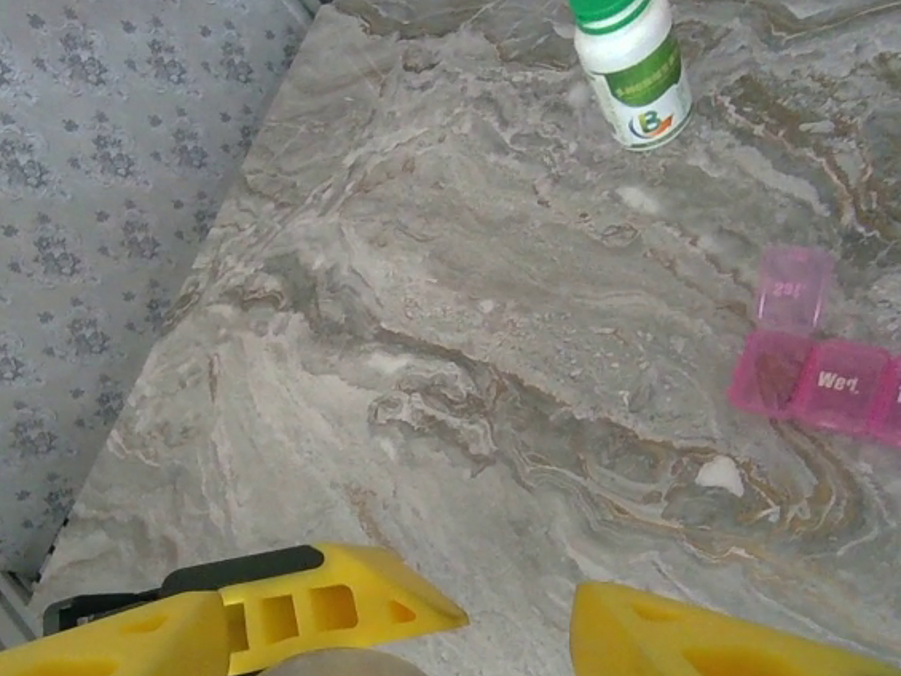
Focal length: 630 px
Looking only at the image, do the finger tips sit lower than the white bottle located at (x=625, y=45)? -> yes
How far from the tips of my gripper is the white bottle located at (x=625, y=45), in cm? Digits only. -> 34.0
